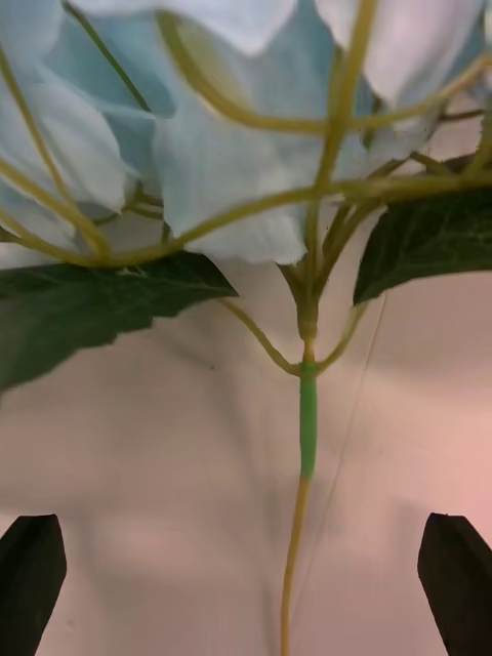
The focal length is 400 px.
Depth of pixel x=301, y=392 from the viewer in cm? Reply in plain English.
Roughly 12.3 cm.
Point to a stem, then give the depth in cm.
x=305, y=431, 12.5 cm
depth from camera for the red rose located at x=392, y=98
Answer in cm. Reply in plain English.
This image doesn't seem to have a red rose in it.
